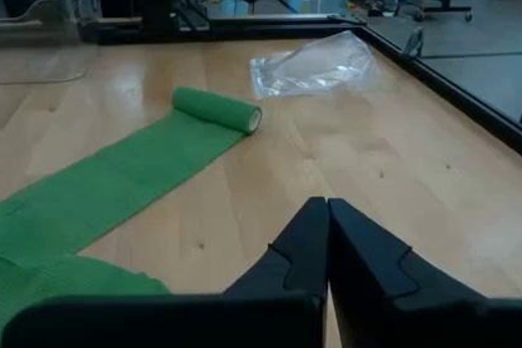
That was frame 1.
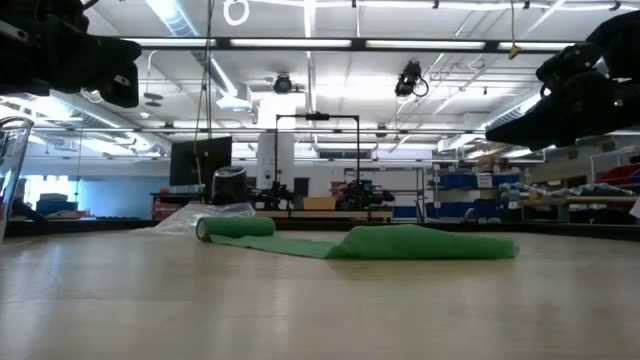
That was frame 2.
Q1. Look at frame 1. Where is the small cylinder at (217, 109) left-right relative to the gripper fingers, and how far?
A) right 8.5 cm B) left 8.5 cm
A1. B

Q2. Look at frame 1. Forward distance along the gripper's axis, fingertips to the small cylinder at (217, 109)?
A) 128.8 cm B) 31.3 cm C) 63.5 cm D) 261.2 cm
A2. B

